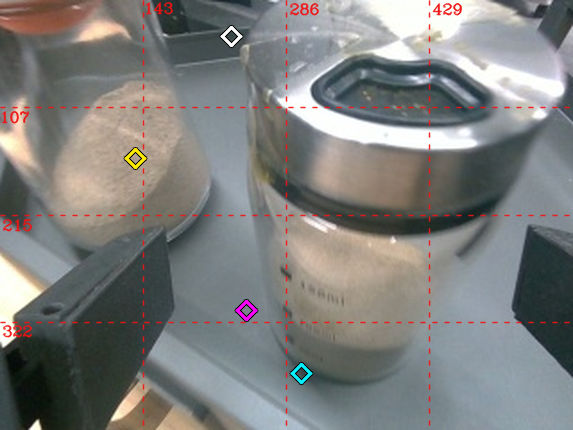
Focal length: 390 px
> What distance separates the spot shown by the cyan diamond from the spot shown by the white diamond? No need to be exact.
220 millimeters
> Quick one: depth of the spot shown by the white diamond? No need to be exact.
263 millimeters
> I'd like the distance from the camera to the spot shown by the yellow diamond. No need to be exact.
139 millimeters
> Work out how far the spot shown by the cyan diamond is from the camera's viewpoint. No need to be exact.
137 millimeters
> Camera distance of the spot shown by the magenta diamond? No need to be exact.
151 millimeters
